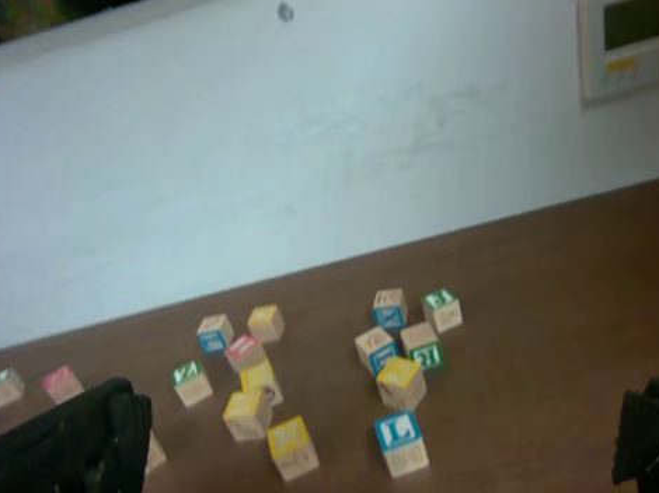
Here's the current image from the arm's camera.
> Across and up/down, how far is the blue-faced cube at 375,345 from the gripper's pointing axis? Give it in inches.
Right by 0.5 inches; down by 8.3 inches.
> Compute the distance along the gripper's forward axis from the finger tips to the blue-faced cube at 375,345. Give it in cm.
29.3 centimeters.
